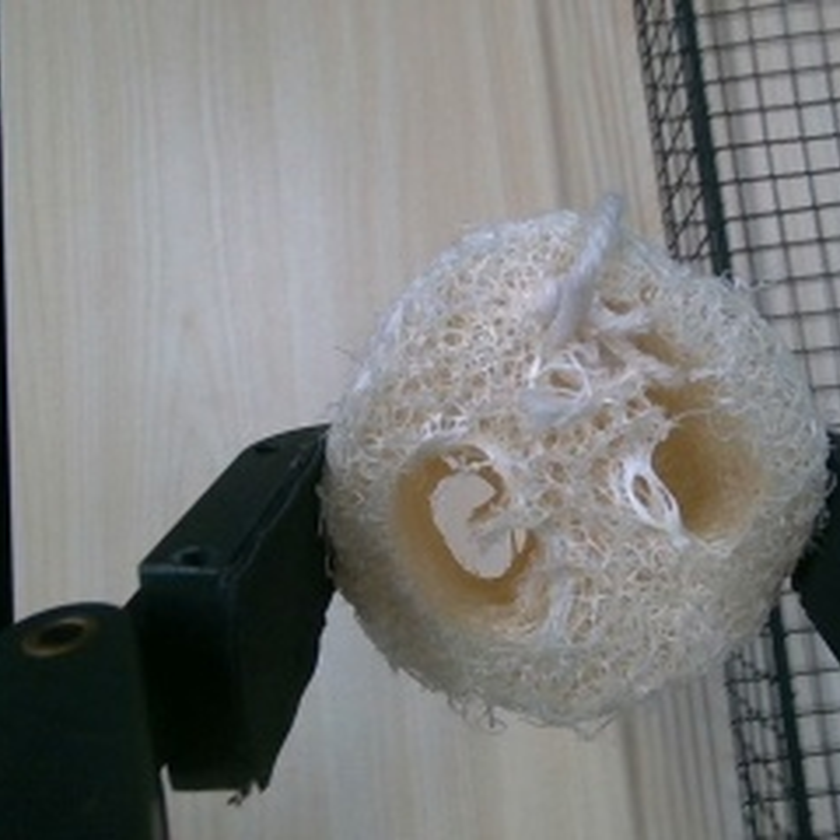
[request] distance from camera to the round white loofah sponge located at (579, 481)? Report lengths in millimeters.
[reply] Around 80mm
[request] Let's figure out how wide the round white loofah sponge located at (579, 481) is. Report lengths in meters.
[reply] Around 0.053m
